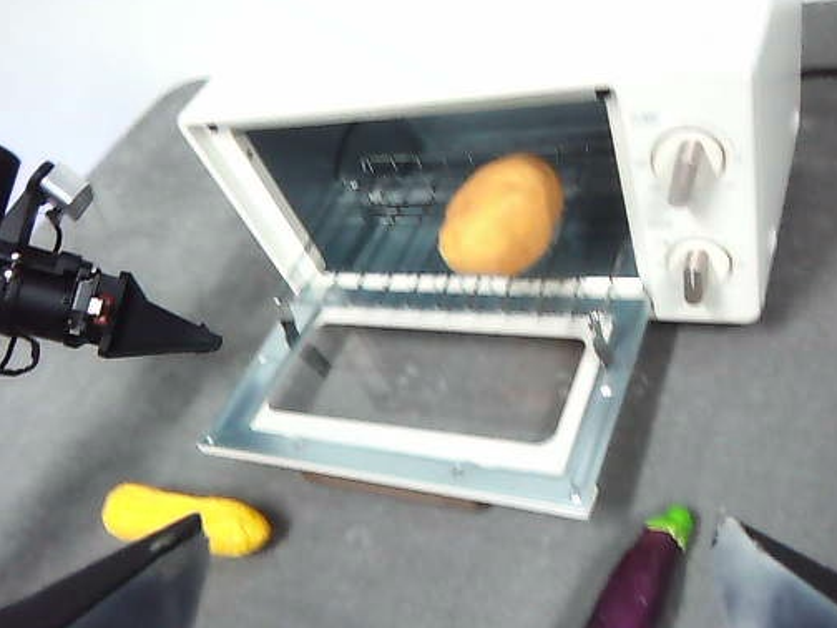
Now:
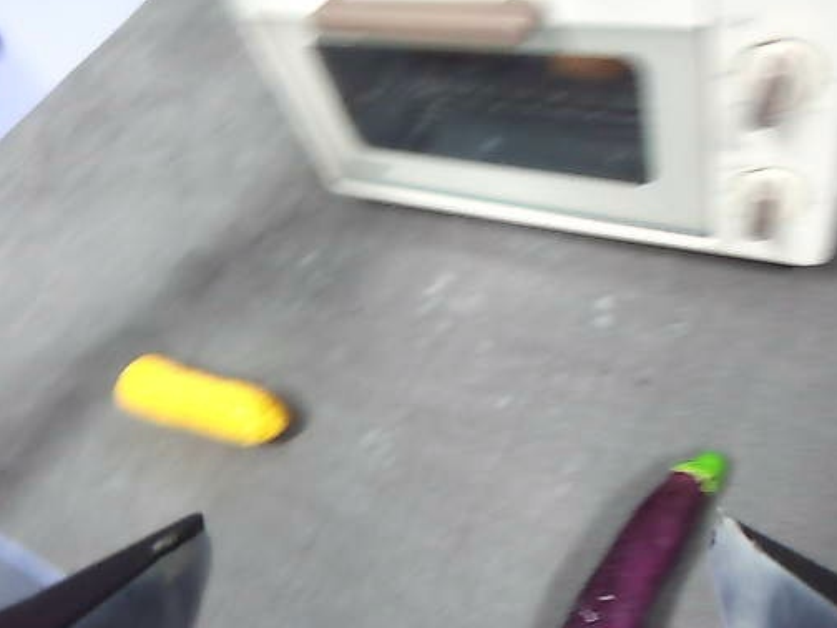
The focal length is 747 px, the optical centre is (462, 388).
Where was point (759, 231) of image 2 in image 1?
[694, 297]
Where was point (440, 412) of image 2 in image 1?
[418, 501]
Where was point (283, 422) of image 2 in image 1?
[265, 532]
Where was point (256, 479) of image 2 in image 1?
[244, 589]
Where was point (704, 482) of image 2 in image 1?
[676, 536]
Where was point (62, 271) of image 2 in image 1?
[43, 410]
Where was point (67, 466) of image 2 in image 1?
hidden
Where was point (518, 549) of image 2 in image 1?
[507, 626]
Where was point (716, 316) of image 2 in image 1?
[667, 378]
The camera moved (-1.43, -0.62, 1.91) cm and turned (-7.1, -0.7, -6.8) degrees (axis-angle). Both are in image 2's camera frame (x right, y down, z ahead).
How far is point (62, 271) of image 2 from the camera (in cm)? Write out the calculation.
In image 1: (43, 410)
Lens distortion: small
Without the rotation = (43, 410) rotated by (7.1, 0.7, 6.8) degrees = (57, 268)
Parallax in x = 57 - 62 = -5 px, too small to triangulate
Depth ≈ 66.6 cm
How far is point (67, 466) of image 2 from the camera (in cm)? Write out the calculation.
In image 1: hidden, so can't triangulate
Depth ≈ 53.6 cm
